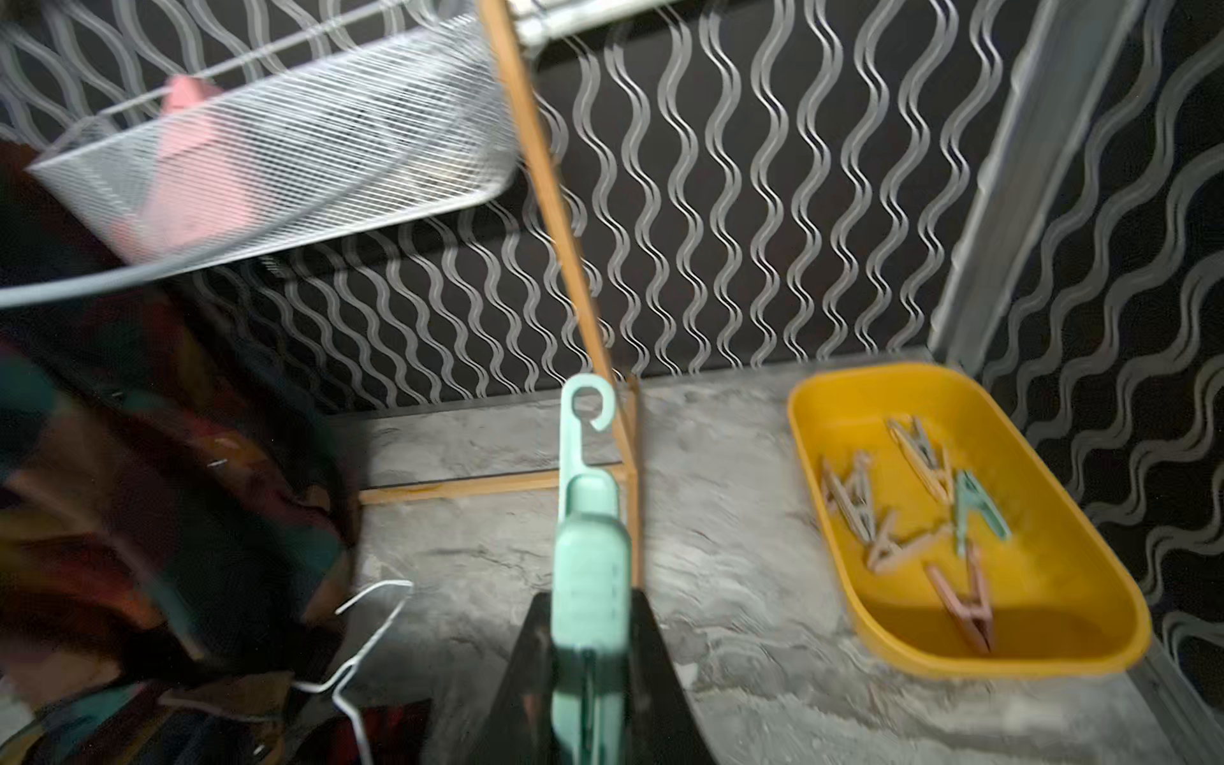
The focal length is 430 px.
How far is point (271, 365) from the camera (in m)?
0.546
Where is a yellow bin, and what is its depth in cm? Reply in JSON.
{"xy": [1073, 625], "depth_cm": 30.3}
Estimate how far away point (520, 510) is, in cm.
49.3
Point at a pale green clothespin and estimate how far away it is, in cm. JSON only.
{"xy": [597, 739], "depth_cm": 6.5}
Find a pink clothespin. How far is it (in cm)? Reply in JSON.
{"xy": [971, 612], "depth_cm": 32.2}
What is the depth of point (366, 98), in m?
0.329
